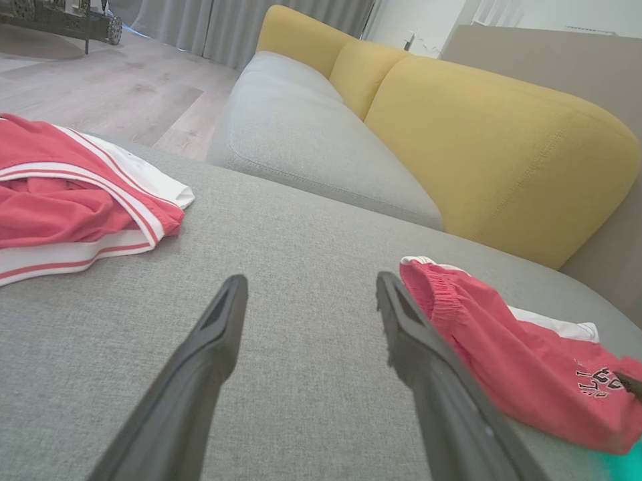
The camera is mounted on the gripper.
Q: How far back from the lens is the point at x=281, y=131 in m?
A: Approx. 0.723 m
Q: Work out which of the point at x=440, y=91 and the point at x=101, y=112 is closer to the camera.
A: The point at x=440, y=91
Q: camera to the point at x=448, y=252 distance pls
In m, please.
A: Approx. 0.477 m
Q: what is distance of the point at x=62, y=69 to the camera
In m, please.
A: Approx. 1.453 m
